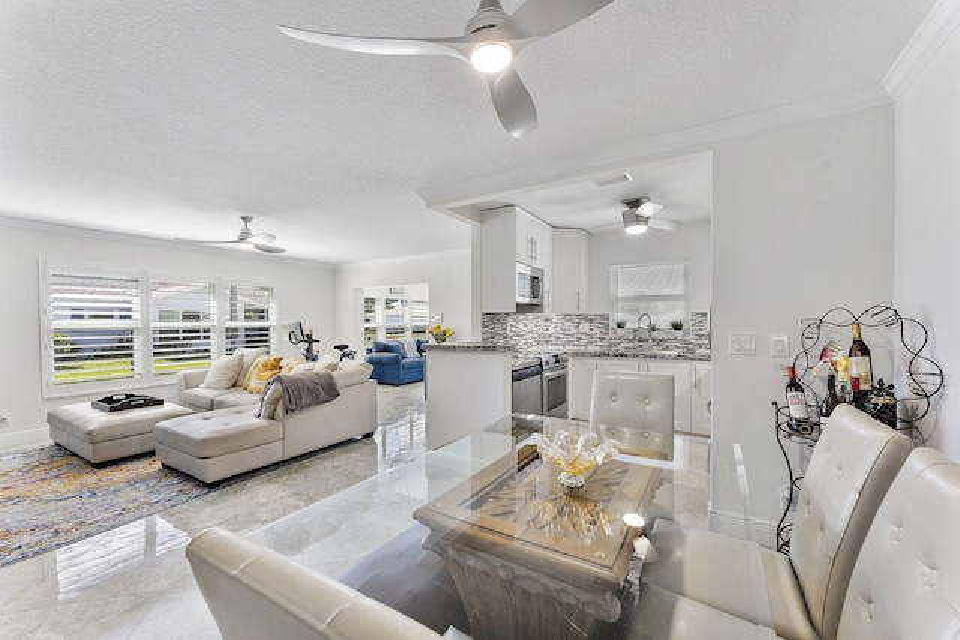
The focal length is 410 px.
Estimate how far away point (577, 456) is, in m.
1.54
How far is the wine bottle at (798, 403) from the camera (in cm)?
194.8
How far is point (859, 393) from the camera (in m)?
1.79
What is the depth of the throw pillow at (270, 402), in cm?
350.6
